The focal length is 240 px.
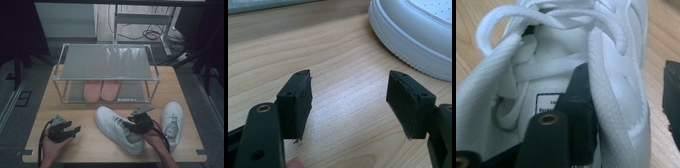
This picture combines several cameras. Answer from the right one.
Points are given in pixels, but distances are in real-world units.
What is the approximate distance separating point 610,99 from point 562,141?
0.022 metres

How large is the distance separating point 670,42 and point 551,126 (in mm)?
154

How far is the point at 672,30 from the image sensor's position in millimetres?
188

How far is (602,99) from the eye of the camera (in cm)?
7.6

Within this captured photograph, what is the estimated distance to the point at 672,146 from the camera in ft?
0.505

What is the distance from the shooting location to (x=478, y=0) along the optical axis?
246 mm

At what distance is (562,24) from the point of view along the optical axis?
0.106m

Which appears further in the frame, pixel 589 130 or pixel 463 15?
pixel 463 15

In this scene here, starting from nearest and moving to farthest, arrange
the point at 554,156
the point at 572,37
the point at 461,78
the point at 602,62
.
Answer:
the point at 554,156, the point at 602,62, the point at 572,37, the point at 461,78

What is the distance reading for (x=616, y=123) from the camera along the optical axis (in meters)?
0.073

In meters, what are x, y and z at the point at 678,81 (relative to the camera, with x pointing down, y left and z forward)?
(-0.001, -0.040, 0.080)

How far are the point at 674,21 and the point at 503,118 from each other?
16.4cm

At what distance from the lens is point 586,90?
3.18 inches

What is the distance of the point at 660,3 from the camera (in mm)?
201

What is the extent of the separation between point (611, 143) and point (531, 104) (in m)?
0.044

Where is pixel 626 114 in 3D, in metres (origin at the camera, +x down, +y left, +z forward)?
(0.010, -0.019, 0.076)

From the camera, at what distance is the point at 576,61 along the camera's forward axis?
0.105 metres

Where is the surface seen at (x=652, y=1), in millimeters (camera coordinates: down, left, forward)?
(-76, -78, 204)

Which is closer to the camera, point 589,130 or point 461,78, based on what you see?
point 589,130

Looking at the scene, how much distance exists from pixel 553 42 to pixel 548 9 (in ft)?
0.055

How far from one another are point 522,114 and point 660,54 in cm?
12.6

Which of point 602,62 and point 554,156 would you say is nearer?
point 554,156

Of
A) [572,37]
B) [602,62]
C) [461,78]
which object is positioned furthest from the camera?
[461,78]
